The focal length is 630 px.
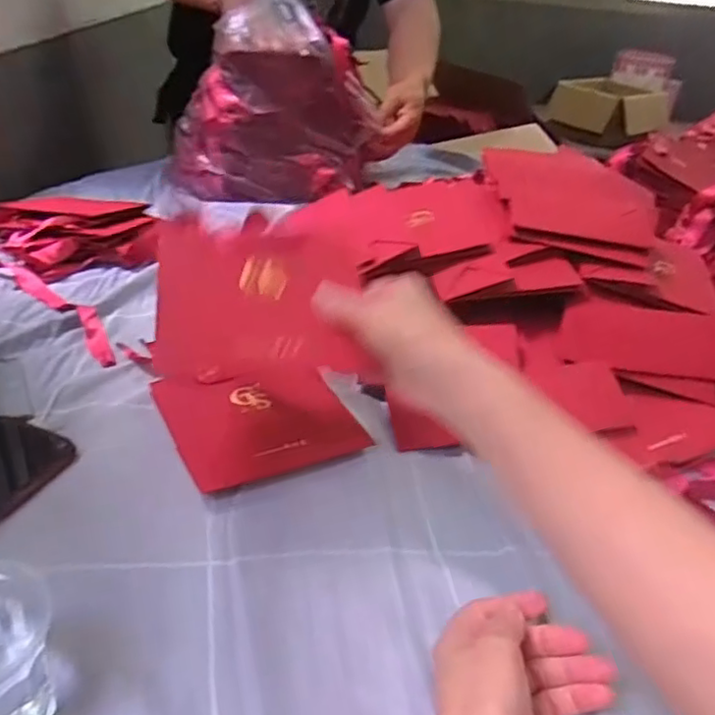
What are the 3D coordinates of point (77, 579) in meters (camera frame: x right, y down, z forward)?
(-0.171, 0.135, 0.367)

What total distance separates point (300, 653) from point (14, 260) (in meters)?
0.547

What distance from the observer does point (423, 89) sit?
971mm

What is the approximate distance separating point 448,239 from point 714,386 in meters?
0.276

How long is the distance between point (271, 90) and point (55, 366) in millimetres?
498

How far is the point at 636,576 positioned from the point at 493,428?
3.74 inches

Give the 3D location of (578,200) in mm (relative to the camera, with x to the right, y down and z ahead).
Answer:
(233, -164, 688)

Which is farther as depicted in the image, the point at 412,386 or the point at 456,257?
the point at 456,257

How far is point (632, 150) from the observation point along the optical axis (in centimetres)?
96.1

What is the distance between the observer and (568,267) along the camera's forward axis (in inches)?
24.85

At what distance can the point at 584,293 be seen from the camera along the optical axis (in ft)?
2.064

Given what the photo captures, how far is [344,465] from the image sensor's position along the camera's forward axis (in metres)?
0.484

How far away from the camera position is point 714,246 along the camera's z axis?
0.859 metres

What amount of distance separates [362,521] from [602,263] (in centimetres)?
37.0

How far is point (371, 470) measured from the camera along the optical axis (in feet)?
1.581

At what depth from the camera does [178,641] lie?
1.127ft

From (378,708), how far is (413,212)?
48.1 cm

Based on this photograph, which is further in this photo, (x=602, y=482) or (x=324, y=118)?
(x=324, y=118)

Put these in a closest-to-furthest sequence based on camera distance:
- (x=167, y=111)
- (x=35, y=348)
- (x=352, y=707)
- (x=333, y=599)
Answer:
(x=352, y=707) < (x=333, y=599) < (x=35, y=348) < (x=167, y=111)

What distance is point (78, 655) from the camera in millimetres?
325

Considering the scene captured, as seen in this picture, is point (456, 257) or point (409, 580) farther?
point (456, 257)

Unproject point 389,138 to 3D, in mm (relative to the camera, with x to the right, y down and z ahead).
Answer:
(45, -316, 940)

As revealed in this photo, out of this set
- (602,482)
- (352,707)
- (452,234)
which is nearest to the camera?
(602,482)
